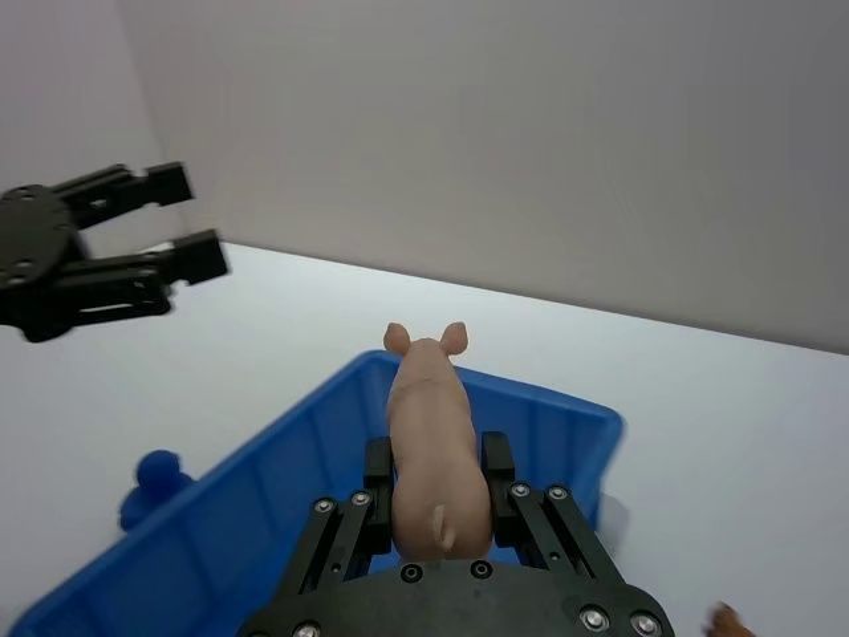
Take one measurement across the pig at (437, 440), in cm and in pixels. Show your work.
Actual span ≈ 2.5 cm
Opposite edges: (391, 443), (476, 438)
Span in pixels = √((476 − 391)² + (443 − 438)²) = 85 px
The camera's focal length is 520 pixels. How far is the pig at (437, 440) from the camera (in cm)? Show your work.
Distance from the camera = focal length × actual span ÷ span in pixels = 520 × 2.5 ÷ 85 = 15.3 cm
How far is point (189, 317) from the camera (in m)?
0.61
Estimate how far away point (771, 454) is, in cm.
34.5
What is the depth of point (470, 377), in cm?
32.6
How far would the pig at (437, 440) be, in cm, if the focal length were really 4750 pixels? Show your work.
Distance from the camera = focal length × actual span ÷ span in pixels = 4750 × 2.5 ÷ 85 = 139.7 cm
